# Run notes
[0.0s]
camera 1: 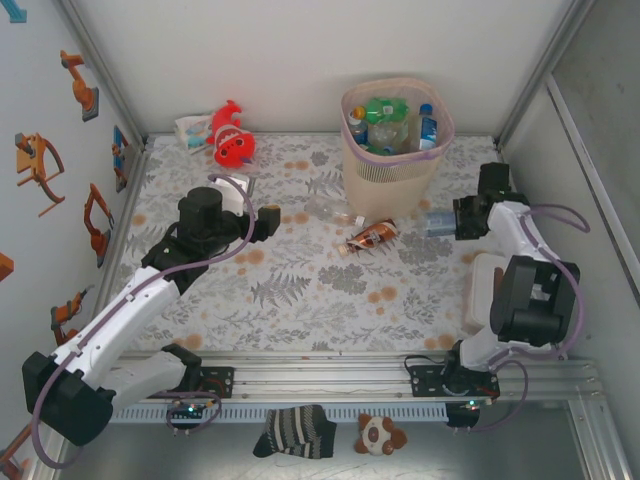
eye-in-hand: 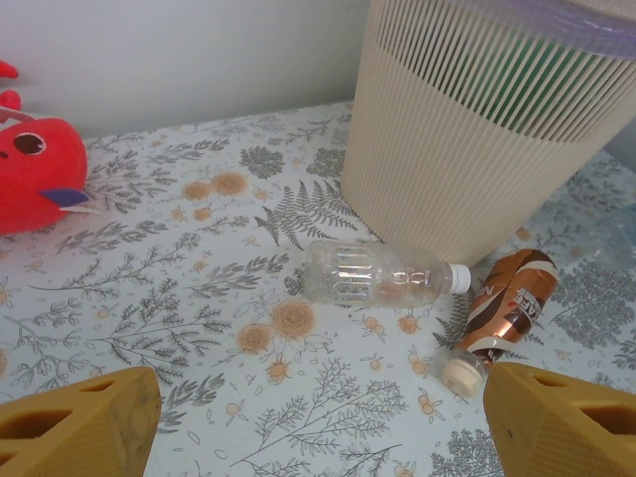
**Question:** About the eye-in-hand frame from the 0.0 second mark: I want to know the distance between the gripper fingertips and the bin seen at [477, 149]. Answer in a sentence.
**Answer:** I estimate 26.6 cm.

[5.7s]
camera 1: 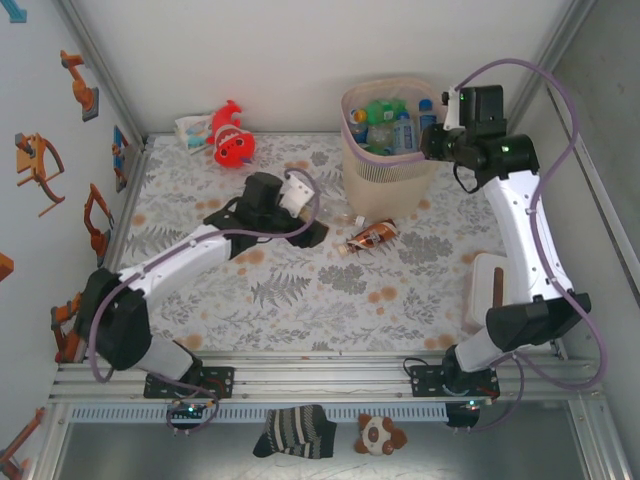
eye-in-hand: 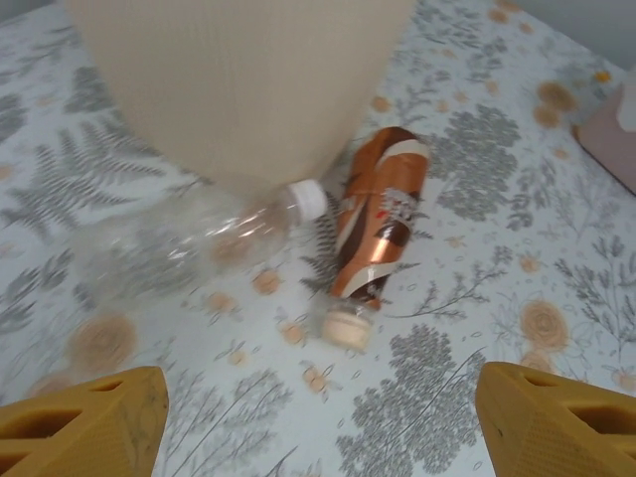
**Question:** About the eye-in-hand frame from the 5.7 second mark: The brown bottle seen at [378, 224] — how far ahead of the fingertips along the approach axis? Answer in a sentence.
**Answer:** I'd say 17.6 cm.

